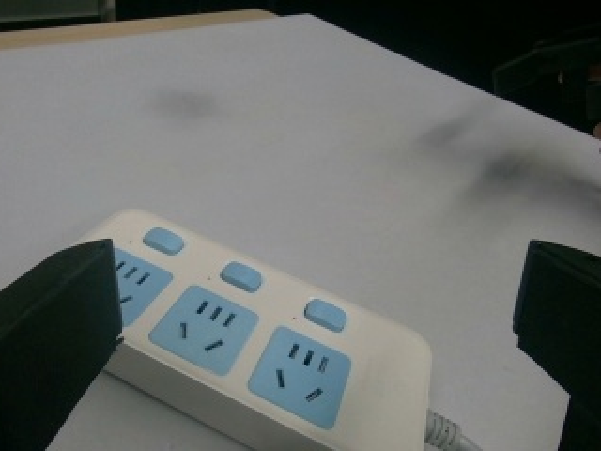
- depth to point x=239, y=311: 17.3 centimetres.
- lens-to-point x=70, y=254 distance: 7.4 centimetres.
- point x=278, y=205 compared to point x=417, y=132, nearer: Point x=278, y=205.
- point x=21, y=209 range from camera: 22.6 centimetres.
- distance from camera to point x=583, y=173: 43.7 centimetres.
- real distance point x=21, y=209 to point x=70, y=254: 19.3 centimetres.
